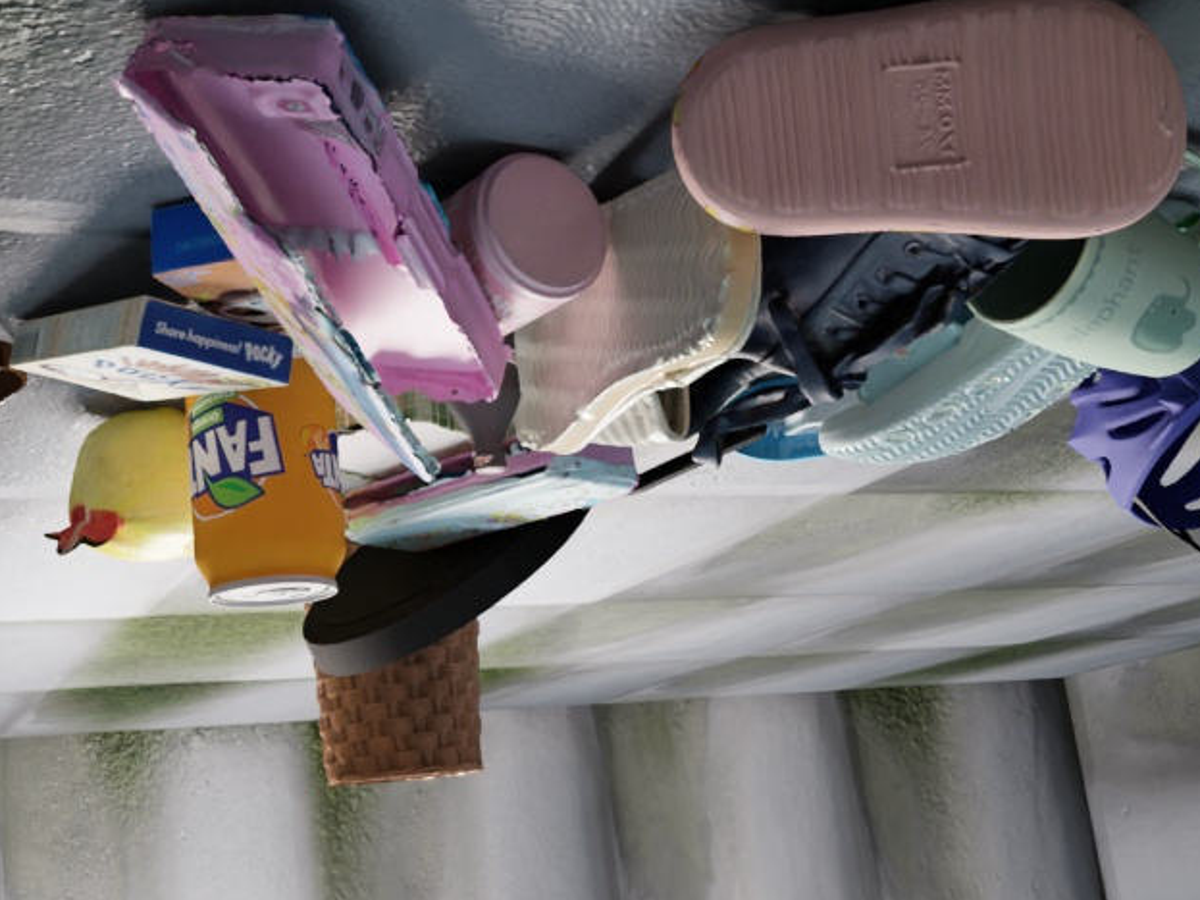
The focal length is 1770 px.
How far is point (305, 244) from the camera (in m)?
0.640
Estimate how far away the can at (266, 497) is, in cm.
93.2
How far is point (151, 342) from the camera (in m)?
0.845
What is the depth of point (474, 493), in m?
1.061
